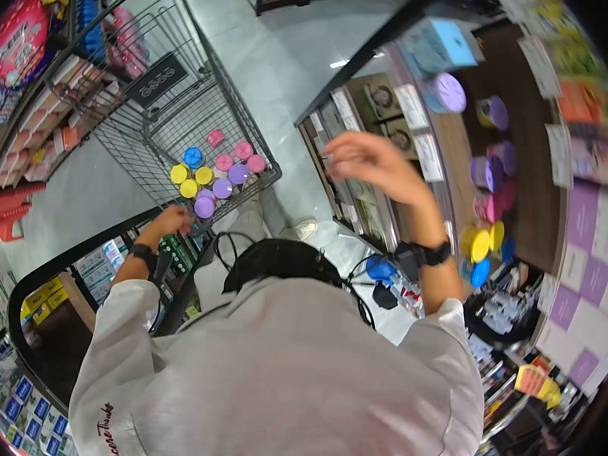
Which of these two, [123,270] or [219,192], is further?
[219,192]

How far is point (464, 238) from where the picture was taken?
1.412ft

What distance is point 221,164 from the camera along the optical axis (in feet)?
2.655

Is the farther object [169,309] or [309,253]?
[169,309]

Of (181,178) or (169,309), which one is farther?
(181,178)

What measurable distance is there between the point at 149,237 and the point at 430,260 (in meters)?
0.536

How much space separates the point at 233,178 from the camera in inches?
32.84

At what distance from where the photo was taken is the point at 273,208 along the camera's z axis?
1.405 metres

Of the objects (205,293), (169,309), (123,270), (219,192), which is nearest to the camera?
(123,270)

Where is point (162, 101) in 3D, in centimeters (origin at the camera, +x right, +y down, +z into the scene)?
(-56.5, -51.7, 71.6)

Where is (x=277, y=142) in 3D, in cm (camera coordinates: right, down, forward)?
(-15.4, -50.4, 131.0)

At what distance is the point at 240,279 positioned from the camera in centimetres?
40.3

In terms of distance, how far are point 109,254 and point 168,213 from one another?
0.763 feet

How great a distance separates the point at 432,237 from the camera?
30.8cm

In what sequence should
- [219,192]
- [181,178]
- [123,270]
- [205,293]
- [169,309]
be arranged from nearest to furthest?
[123,270]
[205,293]
[169,309]
[181,178]
[219,192]

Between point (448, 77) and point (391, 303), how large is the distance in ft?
3.448

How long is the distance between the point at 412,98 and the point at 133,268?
2.019ft

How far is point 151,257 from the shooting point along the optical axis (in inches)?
15.88

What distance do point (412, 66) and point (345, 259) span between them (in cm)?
133.7

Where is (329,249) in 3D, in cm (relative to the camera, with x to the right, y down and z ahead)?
(17.3, 14.6, 156.4)

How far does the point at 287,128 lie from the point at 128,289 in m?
1.245

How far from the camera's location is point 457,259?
44.5cm

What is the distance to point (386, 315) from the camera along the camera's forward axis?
5.960 feet
